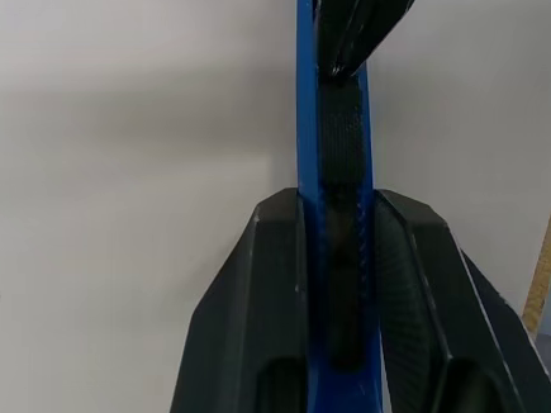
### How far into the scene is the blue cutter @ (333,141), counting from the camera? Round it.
0.10 m

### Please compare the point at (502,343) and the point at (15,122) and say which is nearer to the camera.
the point at (502,343)

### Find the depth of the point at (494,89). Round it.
0.10 m

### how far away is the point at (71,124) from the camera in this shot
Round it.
0.10 m

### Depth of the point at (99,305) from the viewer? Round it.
0.10 m

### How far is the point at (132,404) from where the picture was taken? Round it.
0.09 m

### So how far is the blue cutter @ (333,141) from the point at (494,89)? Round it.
0.04 m

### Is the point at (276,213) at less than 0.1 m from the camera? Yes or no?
yes

